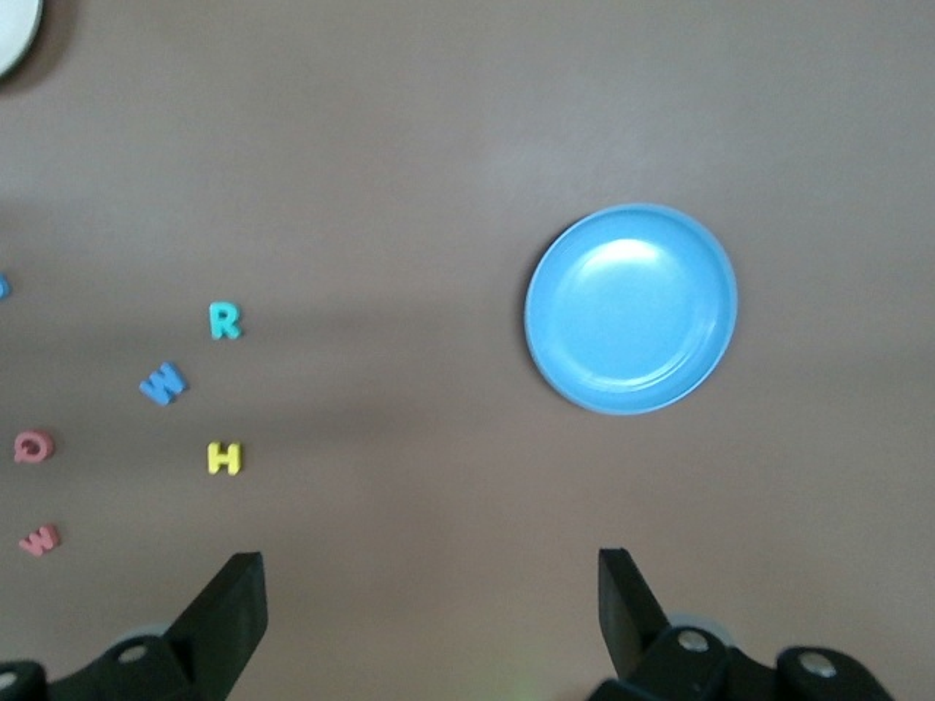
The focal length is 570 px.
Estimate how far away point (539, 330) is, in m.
0.541
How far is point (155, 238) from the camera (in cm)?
53.5
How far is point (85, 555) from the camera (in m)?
0.604
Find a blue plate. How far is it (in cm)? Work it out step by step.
Location: (631, 308)
Endpoints: (525, 310), (737, 310)
Span in pixels = 737 - 525 = 212 px
Actual span: about 19.9 cm
Depth = focal length * actual span / span in pixels = 570 * 19.9 / 212 = 53.5 cm
